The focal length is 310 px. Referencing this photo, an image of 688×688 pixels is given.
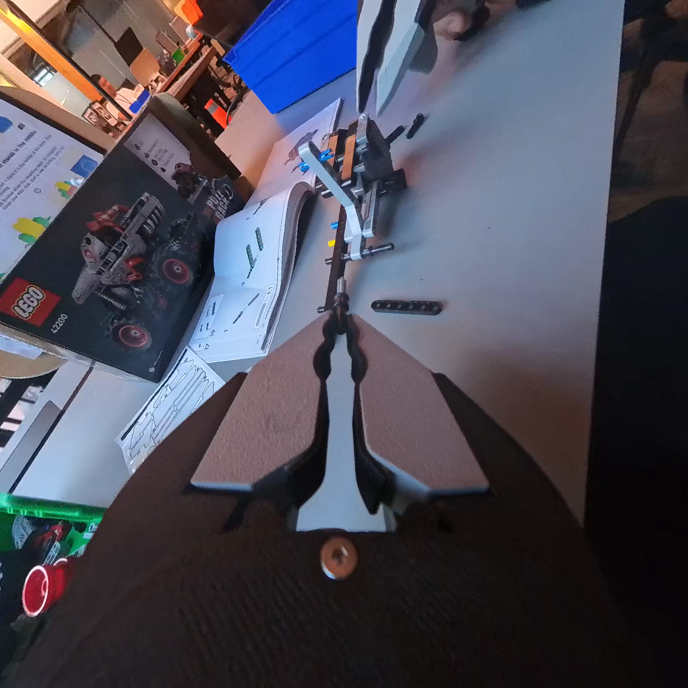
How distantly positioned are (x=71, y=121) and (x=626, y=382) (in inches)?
25.33

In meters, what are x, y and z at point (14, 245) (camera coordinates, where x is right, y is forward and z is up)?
(-0.380, 0.353, 0.115)

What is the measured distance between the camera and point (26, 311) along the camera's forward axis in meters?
0.24

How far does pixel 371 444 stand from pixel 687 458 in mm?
112

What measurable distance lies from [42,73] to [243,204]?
701.2 centimetres

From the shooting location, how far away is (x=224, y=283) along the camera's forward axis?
342mm

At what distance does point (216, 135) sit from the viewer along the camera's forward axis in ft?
7.31

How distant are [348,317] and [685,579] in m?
0.13

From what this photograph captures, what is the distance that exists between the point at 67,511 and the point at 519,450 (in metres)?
0.19

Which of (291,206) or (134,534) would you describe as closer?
(134,534)

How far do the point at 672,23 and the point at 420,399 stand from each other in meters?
1.38

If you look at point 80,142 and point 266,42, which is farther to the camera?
point 266,42

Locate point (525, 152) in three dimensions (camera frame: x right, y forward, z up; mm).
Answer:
(119, 201, 126)

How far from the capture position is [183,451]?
0.234 feet

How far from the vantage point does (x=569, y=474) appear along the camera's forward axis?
0.12 m

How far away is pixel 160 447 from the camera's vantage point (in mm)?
72

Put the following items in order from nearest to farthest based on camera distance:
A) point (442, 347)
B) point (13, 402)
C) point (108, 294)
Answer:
point (442, 347)
point (108, 294)
point (13, 402)

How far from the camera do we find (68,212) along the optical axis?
0.27 m

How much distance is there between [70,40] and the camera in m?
4.20

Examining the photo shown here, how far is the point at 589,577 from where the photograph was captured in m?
0.05

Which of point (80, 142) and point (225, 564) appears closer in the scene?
point (225, 564)

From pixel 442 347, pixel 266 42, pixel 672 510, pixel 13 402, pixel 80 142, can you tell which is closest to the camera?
pixel 672 510

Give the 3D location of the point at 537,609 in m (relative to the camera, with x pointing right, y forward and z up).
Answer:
(0.028, 0.044, -0.038)
